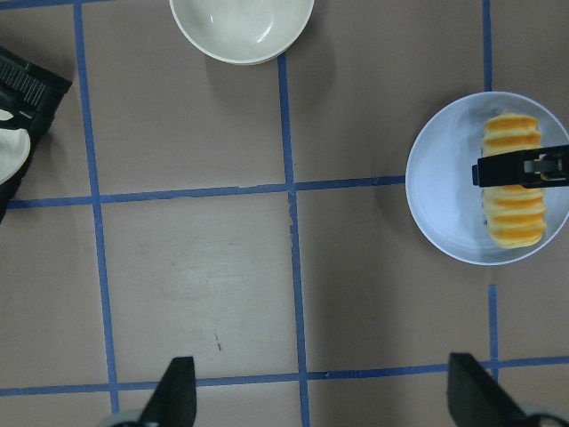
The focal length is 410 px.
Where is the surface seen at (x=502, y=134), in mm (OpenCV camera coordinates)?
(239, -89, 457)

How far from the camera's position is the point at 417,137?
0.47m

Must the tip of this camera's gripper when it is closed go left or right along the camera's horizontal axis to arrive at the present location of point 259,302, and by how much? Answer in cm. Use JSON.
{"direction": "left", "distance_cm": 4.7}

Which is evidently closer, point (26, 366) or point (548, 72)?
point (548, 72)

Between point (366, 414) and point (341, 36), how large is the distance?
46.9cm

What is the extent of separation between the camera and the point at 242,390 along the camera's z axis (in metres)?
0.53

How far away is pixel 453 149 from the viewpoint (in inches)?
19.47

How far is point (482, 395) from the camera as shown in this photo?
119mm

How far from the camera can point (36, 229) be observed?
0.51 m

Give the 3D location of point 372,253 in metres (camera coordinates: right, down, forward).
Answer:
(0.105, 0.047, 0.509)

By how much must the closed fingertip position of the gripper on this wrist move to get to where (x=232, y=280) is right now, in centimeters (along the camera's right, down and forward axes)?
(-8.0, 2.4, 35.3)

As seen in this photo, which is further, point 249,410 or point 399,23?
point 249,410

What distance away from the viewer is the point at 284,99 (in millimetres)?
495

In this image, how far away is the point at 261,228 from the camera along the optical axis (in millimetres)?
508

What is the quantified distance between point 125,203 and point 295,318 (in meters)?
0.25

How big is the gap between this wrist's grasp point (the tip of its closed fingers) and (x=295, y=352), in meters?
0.38

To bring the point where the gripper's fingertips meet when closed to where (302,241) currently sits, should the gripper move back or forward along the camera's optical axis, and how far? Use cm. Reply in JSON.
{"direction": "forward", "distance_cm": 34.8}

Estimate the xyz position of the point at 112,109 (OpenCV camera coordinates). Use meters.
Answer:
(-0.211, -0.127, 0.499)

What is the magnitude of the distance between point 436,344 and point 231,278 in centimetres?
27.0

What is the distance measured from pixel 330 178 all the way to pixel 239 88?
0.503 ft

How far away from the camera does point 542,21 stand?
19.09 inches

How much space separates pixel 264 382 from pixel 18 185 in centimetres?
38.8

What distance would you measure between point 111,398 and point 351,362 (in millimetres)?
310

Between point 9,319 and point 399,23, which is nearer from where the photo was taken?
point 399,23

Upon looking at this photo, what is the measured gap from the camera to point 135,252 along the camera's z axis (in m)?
0.51
